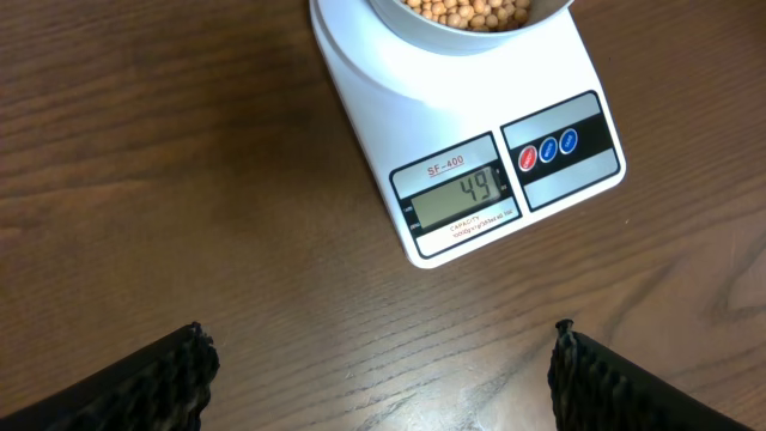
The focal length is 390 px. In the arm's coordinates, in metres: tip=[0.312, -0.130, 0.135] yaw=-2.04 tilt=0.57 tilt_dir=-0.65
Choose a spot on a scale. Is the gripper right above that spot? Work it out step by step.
Scale: at (485, 129)
Where the gripper would land: (356, 295)
Error right in the picture ~ 0.072 m
Error up in the picture ~ 0.098 m
Picture right, in the arm's axes = (cos(yaw), sin(yaw)) = (cos(-2.04), sin(-2.04)) = (-0.452, -0.892)
Picture up, in the arm's axes = (-sin(yaw), cos(yaw)) = (0.892, -0.452)
Move = error right * picture right + error up * picture up = 0.072 * (-0.452, -0.892) + 0.098 * (0.892, -0.452) = (0.055, -0.109) m
Goal = tip + move = (0.312, -0.130) + (0.055, -0.109) = (0.367, -0.239) m
Length of the move = sqrt(0.055**2 + (-0.109)**2) = 0.122 m
Lined up (within 0.02 m)? 0.122 >= 0.02, so no
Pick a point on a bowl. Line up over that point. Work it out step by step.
Bowl: at (448, 41)
Where the gripper would land: (356, 295)
Error right in the picture ~ 0.035 m
Error up in the picture ~ 0.120 m
Picture right, in the arm's axes = (cos(yaw), sin(yaw)) = (cos(-2.04), sin(-2.04)) = (-0.452, -0.892)
Picture up, in the arm's axes = (-sin(yaw), cos(yaw)) = (0.892, -0.452)
Move = error right * picture right + error up * picture up = 0.035 * (-0.452, -0.892) + 0.120 * (0.892, -0.452) = (0.091, -0.085) m
Goal = tip + move = (0.312, -0.130) + (0.091, -0.085) = (0.403, -0.215) m
Length of the move = sqrt(0.091**2 + (-0.085)**2) = 0.125 m
Lined up to begin with (within 0.02 m)? 0.125 >= 0.02, so no
